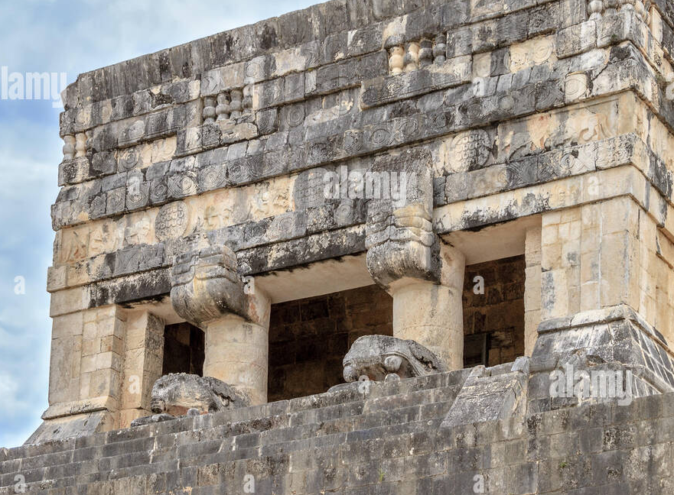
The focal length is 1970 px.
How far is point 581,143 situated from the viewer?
70.7 ft

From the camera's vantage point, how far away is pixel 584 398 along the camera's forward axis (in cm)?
1825

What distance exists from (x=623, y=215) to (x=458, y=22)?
3.49 metres

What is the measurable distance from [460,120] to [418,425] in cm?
526

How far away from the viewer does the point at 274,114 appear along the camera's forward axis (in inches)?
953

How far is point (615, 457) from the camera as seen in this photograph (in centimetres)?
1588

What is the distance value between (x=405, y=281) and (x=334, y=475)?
524 cm

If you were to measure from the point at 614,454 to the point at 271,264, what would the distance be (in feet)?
27.0

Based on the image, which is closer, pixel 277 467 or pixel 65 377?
pixel 277 467

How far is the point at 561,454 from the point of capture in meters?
16.2

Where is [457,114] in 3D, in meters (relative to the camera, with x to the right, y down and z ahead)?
(1.37, -1.52, 22.51)

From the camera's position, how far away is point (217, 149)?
24479 millimetres

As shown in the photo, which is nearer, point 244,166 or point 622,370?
point 622,370

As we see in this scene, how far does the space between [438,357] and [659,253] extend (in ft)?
8.72

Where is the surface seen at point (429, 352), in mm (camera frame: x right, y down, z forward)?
(989, 1124, 21098)

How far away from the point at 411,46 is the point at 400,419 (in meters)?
6.12

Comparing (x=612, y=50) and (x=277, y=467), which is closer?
(x=277, y=467)

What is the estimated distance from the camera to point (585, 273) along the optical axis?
20986mm

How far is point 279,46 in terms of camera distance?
80.5 ft

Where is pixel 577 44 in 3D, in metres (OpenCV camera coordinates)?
(2.69, -2.27, 22.00)

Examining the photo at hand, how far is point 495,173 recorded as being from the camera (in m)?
22.0
